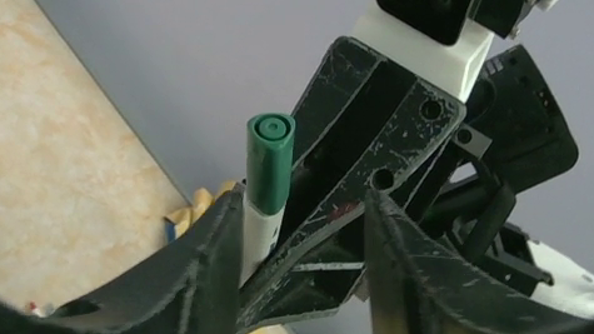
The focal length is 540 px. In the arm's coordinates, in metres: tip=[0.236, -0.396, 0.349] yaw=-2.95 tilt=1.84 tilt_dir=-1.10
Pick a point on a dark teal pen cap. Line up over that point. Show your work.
Dark teal pen cap: at (270, 128)
Where the gripper would land: (283, 221)
Gap right in the image ≈ -0.023 m
Gap up in the image ≈ -0.003 m
Image right, in the arm's axes = (cos(yaw), sin(yaw)) = (cos(-2.95), sin(-2.95)) = (-0.982, -0.190)
Image up, in the arm's axes = (-sin(yaw), cos(yaw)) = (0.190, -0.982)
Move = gap right · image right + gap up · image up = -0.023 · (-0.982, -0.190) + (-0.003) · (0.190, -0.982) = (0.022, 0.007) m
Goal = tip + move = (0.236, -0.396) + (0.022, 0.007) = (0.258, -0.389) m
Distance to move = √(0.022² + 0.007²) = 0.023 m
Lined up before moving (within 0.02 m)? 0.023 ≥ 0.02, so no
